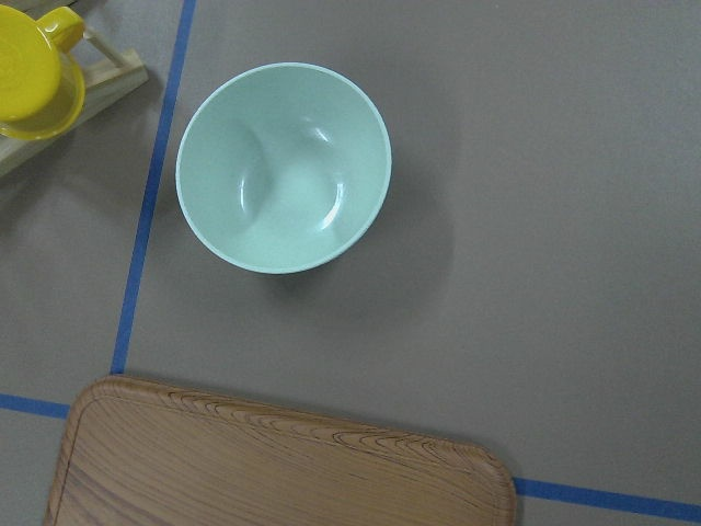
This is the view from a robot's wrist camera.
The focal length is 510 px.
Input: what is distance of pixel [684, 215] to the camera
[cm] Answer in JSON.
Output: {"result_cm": 33.3}
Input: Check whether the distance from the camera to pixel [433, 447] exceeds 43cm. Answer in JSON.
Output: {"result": false}
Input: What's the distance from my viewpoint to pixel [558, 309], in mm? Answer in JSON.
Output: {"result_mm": 332}
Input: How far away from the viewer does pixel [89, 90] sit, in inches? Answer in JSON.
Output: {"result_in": 14.8}
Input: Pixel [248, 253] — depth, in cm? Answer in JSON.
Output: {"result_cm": 32.5}
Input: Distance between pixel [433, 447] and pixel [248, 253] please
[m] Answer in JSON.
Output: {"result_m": 0.169}
